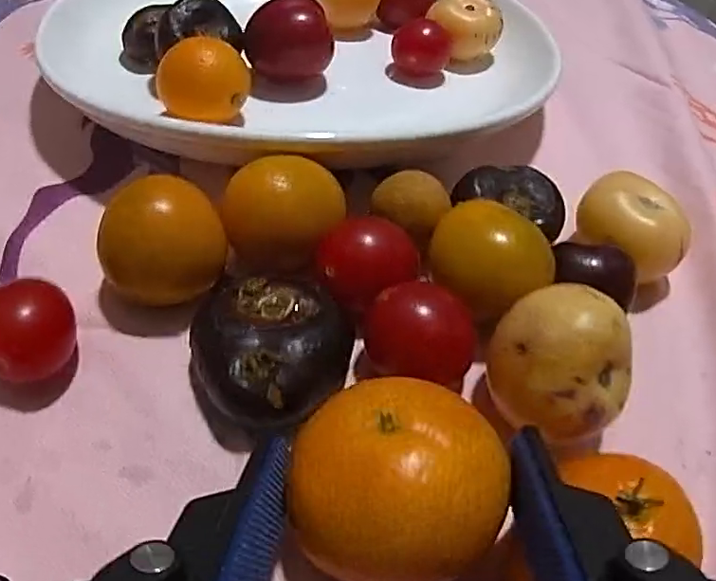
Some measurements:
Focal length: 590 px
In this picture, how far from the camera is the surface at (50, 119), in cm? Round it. 23 cm
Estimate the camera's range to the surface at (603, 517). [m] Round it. 0.08 m
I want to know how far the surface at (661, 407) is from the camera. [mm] 160 mm
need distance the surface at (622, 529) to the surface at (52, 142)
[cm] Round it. 25 cm
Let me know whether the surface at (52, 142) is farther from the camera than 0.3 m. No
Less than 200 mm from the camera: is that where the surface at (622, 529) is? Yes
